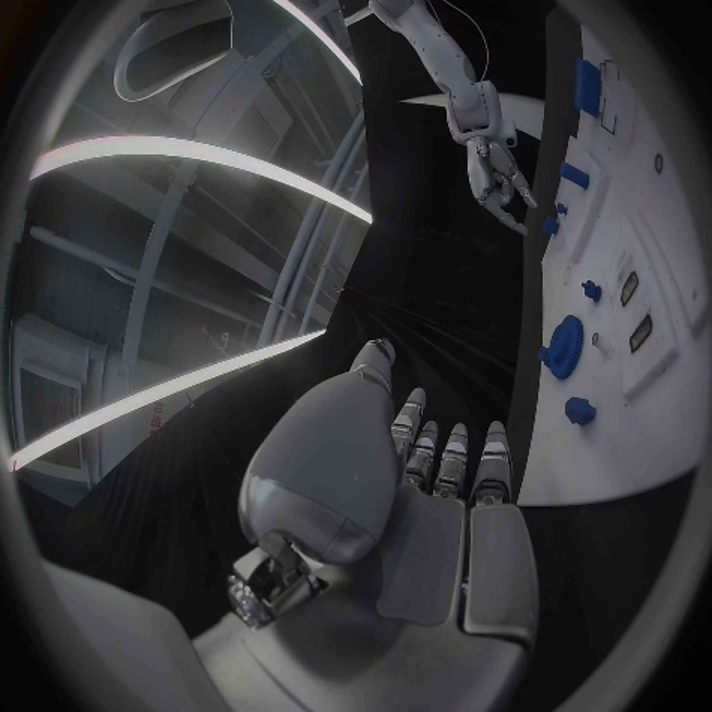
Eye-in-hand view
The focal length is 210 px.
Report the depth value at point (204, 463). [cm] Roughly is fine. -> roughly 62 centimetres
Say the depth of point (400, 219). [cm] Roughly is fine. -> roughly 159 centimetres
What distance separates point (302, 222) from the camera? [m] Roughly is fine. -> roughly 2.67 metres
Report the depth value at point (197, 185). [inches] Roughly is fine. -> roughly 58 inches
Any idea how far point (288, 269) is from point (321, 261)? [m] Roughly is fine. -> roughly 0.62 metres
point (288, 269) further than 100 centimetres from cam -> yes
